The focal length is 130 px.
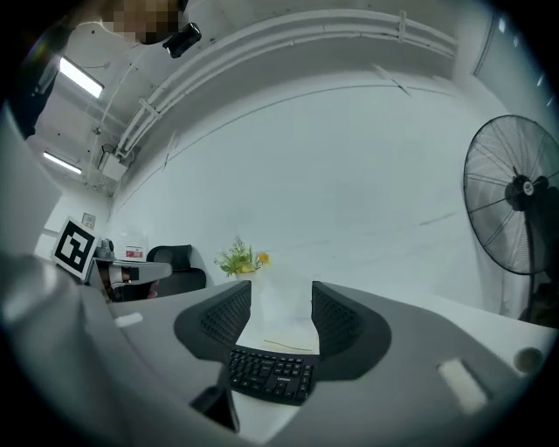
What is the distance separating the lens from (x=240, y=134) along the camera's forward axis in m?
0.849

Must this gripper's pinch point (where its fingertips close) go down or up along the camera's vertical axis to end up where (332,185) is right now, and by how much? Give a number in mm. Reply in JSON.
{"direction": "up", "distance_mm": 211}

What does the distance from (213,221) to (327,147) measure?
0.758 meters

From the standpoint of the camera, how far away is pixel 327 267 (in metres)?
0.490

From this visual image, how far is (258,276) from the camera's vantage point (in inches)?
22.41

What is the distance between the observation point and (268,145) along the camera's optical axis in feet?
2.411

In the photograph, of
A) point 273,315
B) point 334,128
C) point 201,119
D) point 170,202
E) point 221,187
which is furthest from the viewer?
point 201,119

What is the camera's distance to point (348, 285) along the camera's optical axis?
0.446m

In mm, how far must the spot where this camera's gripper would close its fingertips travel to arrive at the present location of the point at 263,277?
504

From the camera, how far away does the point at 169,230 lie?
87.4 centimetres

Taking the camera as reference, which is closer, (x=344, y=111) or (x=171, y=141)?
(x=344, y=111)

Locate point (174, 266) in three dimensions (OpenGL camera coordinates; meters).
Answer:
(-0.637, -0.279, -0.644)

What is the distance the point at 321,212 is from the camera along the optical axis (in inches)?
21.61

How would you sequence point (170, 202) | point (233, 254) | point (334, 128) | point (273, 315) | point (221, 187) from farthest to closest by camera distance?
point (170, 202) > point (221, 187) > point (334, 128) > point (273, 315) > point (233, 254)

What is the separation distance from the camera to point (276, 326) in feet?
1.603

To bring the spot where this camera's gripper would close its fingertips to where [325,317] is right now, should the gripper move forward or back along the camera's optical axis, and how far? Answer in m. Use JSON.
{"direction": "back", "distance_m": 0.024}

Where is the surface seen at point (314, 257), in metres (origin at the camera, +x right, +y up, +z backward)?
(0.141, -0.149, -0.516)

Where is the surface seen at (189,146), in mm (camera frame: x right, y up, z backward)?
(-929, 760, -1084)

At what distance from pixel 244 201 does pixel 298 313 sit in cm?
59.9

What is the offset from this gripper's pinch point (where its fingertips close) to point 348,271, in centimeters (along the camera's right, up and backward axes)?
(27.1, -14.8, -35.4)

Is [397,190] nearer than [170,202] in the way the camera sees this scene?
Yes

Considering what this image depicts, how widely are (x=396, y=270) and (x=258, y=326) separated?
645 millimetres

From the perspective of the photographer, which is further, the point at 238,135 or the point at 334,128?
the point at 238,135

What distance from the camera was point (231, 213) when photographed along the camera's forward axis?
699 mm

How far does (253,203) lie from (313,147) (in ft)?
1.419

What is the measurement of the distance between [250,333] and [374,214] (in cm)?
78.4

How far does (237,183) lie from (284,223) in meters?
0.382
